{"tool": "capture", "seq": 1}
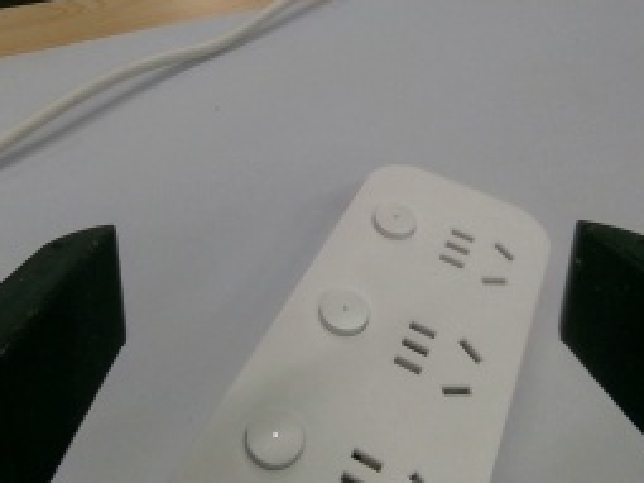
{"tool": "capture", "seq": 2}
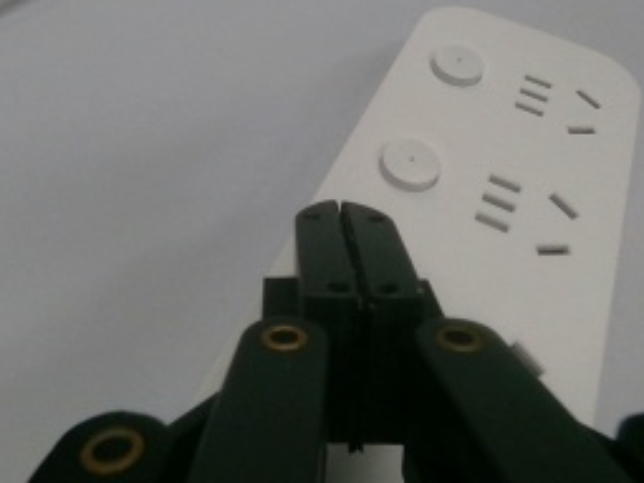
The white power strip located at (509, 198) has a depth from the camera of 131 mm.
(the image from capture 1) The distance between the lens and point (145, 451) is 159 mm.
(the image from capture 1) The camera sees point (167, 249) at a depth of 206 mm.
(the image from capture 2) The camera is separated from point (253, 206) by 157 mm.
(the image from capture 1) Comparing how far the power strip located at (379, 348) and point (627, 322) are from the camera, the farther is the power strip located at (379, 348).
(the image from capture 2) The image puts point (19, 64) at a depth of 175 mm.
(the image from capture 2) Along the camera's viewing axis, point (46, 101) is 168 mm out.
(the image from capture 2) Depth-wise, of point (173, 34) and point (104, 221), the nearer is point (104, 221).
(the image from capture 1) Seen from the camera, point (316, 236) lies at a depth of 219 mm.
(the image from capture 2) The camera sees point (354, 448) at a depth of 82 mm.
